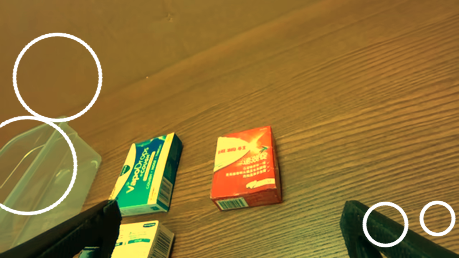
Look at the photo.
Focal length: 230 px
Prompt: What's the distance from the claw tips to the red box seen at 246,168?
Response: 6.4 inches.

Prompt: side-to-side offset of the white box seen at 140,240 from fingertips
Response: 3.5 inches left.

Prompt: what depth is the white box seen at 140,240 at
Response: 9.2 inches.

